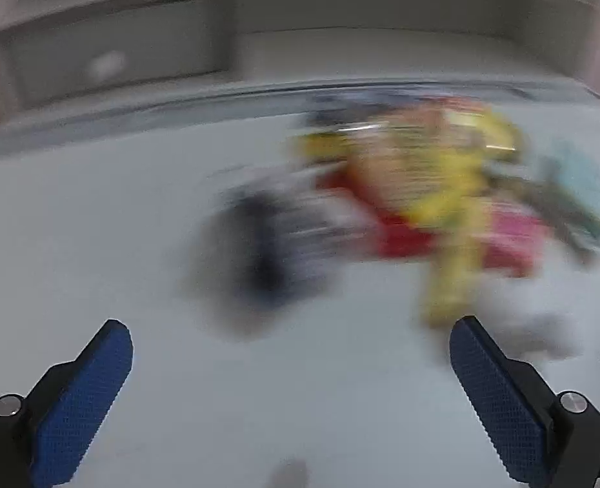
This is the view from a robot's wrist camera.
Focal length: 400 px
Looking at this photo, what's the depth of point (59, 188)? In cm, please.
About 25.8 centimetres.
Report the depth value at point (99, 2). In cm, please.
About 26.7 centimetres.
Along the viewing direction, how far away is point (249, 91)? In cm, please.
About 35.0 centimetres.
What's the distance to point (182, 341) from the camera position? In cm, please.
About 19.1 centimetres.
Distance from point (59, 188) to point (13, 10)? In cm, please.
About 24.3 centimetres.
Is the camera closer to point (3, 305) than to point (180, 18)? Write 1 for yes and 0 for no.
1
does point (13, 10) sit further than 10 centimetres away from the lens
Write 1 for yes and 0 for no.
1
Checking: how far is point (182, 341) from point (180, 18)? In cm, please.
About 28.6 centimetres.
